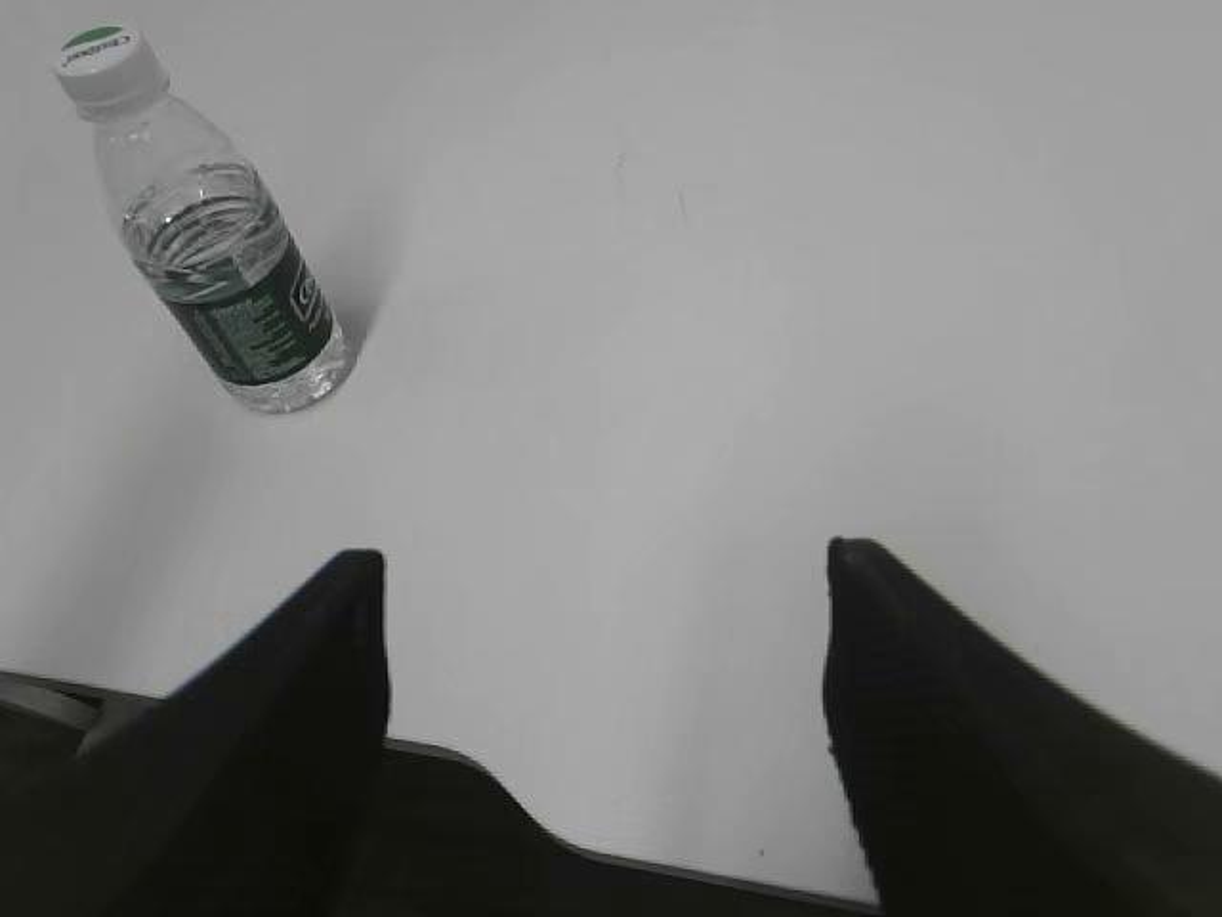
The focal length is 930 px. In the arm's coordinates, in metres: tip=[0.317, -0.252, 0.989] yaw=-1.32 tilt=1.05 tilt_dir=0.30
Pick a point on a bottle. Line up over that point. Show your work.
Bottle: at (226, 270)
Spot straight below the gripper: (652, 904)
Gap right in the picture ≈ -0.147 m
Gap up in the picture ≈ 0.201 m
Picture right, in the arm's axes = (cos(yaw), sin(yaw)) = (cos(-1.32), sin(-1.32)) = (0.248, -0.969)
Picture up, in the arm's axes = (-sin(yaw), cos(yaw)) = (0.969, 0.248)
Move = gap right · picture right + gap up · picture up = -0.147 · (0.248, -0.969) + 0.201 · (0.969, 0.248) = (0.158, 0.192) m
Goal = tip + move = (0.317, -0.252) + (0.158, 0.192) = (0.475, -0.060) m
Length of the move = √(0.158² + 0.192²) = 0.249 m
Lined up already (within 0.02 m)? 0.249 ≥ 0.02, so no
